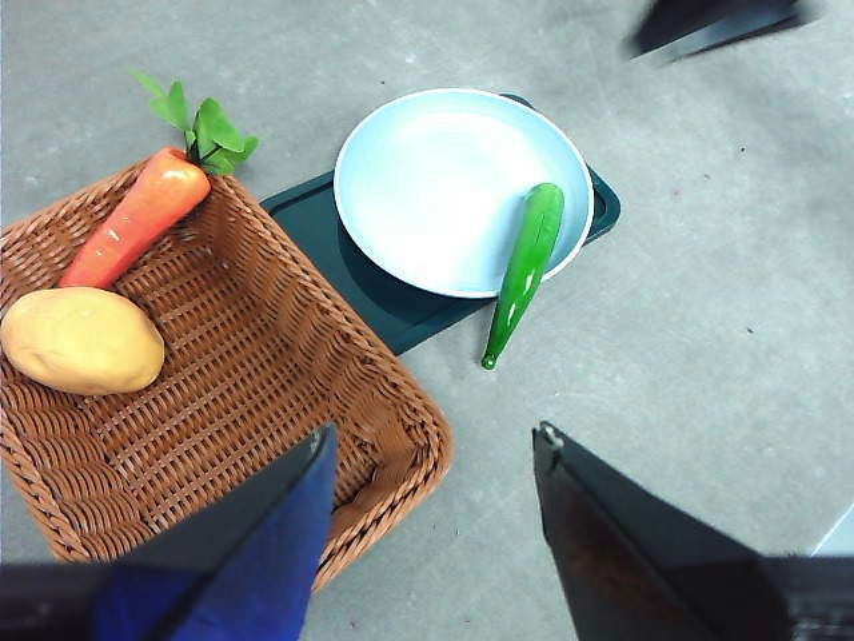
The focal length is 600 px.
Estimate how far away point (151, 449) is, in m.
0.370
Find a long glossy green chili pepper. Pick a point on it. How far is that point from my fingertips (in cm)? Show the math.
Where the fingertips would meet: at (436, 443), depth: about 13.3 cm
Long glossy green chili pepper: at (543, 200), depth: about 45.6 cm
Ahead = object depth - fingertip depth = 45.6 - 13.3 = 32.3 cm
Right of the fingertips: about 8.0 cm
Down from the fingertips: about -11.8 cm
Straight-line distance = sqrt(ahead^2 + right^2 + down^2) = sqrt(32.3^2 + 8.0^2 + (-11.8)^2) = 35.3 cm
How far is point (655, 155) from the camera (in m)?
0.528
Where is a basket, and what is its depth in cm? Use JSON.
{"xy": [271, 359], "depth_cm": 40.5}
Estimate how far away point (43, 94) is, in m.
0.502
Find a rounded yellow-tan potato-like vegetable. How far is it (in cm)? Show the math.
Pixel: (78, 339)
Edge pixels: (82, 287), (82, 393)
Size in pixels = 393 - 287 = 106 px
Actual size: about 6.1 cm
Distance from the camera = focal length * actual size / size in pixels = 600 * 6.1 / 106 = 34.5 cm
